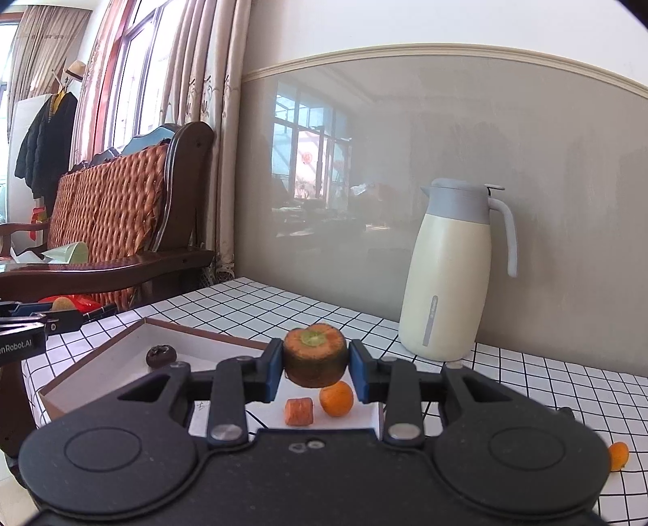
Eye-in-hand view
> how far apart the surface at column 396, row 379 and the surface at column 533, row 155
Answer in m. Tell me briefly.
approx 0.536 metres
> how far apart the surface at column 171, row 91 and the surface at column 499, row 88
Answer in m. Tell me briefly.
approx 0.891 metres
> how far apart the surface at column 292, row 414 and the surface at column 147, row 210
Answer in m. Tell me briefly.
approx 0.629 metres
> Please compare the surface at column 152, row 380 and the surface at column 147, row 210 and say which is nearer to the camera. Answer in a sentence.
It looks like the surface at column 152, row 380 is nearer.
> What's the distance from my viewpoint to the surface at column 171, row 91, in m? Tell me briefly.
0.740 metres.
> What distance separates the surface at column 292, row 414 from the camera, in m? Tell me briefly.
Depth: 0.283 metres.
